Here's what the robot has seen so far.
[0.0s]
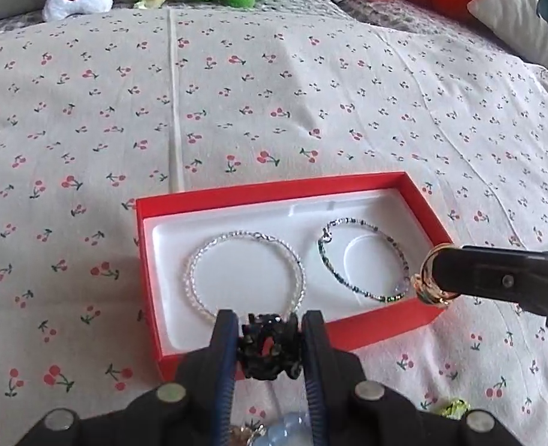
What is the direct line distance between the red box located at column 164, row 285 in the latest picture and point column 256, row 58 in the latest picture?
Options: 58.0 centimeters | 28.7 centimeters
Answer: 28.7 centimeters
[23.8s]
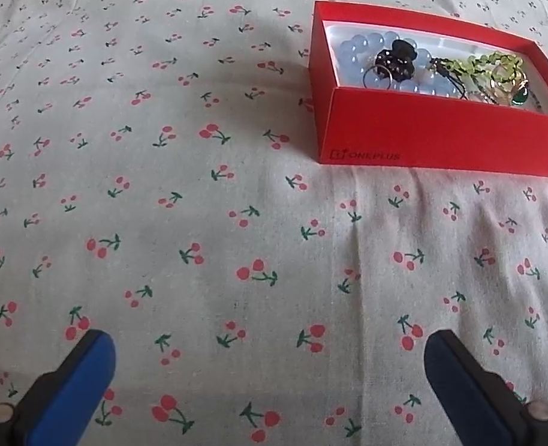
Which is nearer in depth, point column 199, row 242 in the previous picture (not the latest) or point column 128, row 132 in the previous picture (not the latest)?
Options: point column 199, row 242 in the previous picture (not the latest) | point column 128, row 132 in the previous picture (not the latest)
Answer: point column 199, row 242 in the previous picture (not the latest)
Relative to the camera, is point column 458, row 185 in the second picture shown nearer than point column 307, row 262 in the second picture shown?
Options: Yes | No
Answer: No
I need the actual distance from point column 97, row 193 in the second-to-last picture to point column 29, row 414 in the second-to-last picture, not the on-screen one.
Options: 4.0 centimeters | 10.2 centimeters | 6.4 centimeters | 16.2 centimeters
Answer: 16.2 centimeters
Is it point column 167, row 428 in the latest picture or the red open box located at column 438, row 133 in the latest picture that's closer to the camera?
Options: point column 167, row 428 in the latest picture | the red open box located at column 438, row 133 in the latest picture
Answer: point column 167, row 428 in the latest picture
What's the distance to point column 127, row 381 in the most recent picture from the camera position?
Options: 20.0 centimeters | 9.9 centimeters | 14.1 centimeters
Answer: 14.1 centimeters
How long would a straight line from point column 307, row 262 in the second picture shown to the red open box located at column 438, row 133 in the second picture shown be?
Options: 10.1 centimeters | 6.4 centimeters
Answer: 10.1 centimeters
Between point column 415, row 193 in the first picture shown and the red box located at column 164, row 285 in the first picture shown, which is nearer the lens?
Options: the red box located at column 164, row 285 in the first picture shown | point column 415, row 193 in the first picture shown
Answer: the red box located at column 164, row 285 in the first picture shown
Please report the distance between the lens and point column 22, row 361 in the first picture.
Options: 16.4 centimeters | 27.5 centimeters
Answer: 16.4 centimeters
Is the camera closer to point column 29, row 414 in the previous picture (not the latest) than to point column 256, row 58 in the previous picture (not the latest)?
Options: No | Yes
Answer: Yes
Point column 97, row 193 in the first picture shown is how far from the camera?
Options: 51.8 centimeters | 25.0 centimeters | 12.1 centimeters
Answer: 25.0 centimeters
